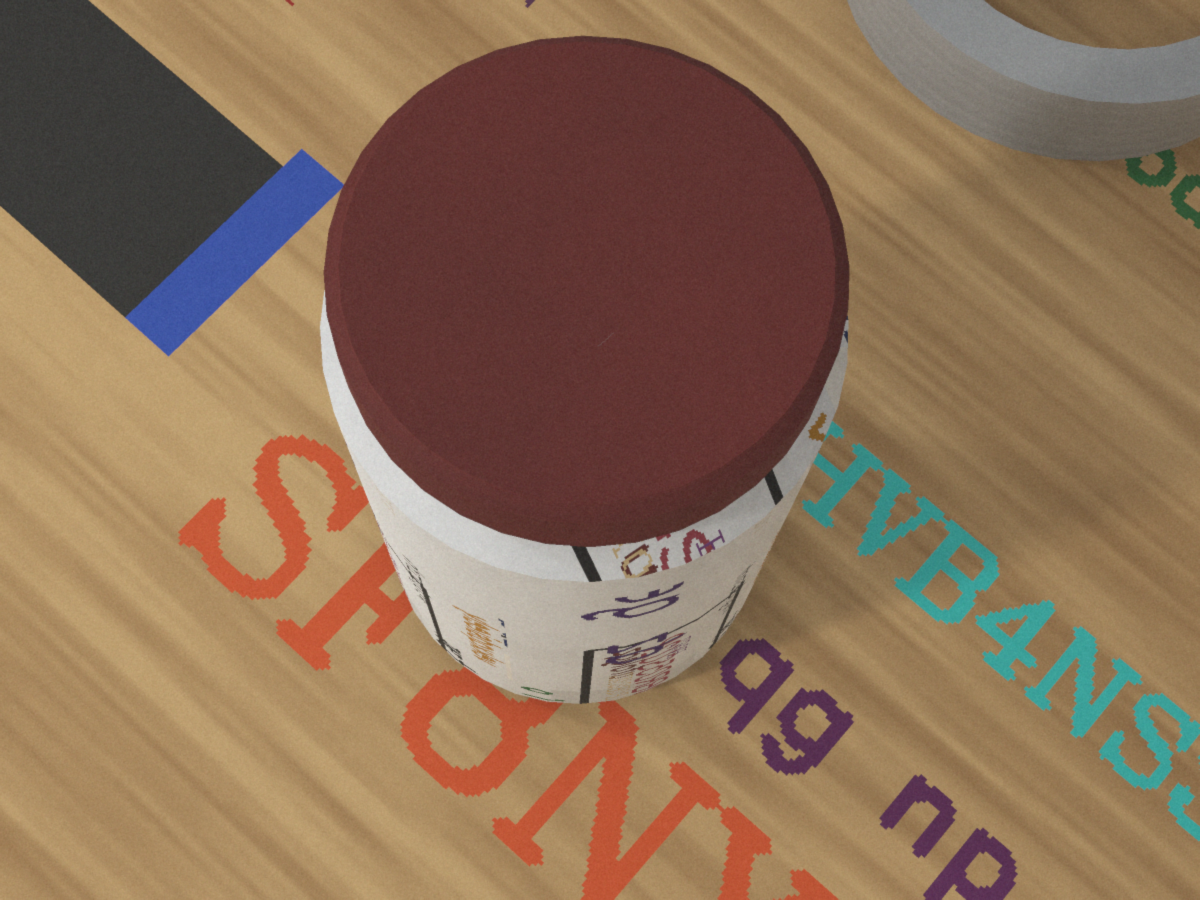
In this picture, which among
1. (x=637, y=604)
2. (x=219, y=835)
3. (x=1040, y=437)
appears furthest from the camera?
(x=1040, y=437)

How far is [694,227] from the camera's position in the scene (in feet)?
0.685

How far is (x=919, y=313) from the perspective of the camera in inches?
13.40

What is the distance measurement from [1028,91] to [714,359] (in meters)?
0.154

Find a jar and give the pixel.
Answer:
(583, 355)

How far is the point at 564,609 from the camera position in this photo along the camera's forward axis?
0.233m

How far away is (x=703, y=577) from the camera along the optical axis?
0.763 feet

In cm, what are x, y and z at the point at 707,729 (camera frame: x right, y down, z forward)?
(1.9, 5.0, 31.6)

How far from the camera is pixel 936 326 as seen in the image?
340mm

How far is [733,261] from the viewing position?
8.18 inches

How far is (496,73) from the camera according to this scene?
214mm

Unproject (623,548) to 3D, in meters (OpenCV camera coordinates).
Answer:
(0.003, 0.012, 0.215)

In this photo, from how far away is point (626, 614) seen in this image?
238 mm

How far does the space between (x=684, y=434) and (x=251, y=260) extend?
6.41 inches

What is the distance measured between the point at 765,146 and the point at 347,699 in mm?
147

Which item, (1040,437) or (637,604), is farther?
(1040,437)

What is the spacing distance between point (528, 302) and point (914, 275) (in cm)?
15.5

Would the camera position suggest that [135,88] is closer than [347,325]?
No
